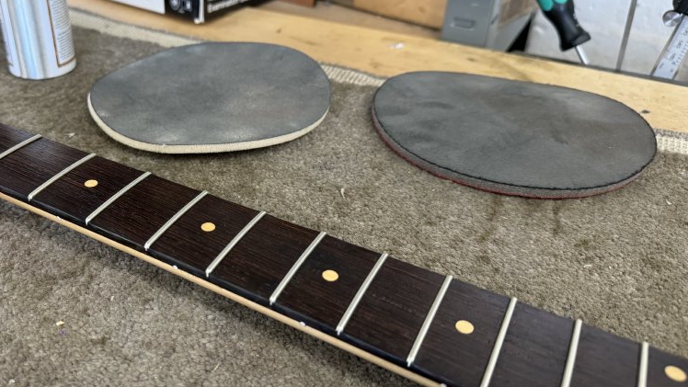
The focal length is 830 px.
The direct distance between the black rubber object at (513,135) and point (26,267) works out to 10.3in.
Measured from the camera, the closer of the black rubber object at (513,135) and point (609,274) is point (609,274).
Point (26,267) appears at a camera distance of 15.5in.
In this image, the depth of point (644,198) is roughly 16.4in.
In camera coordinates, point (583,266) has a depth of 15.1in.
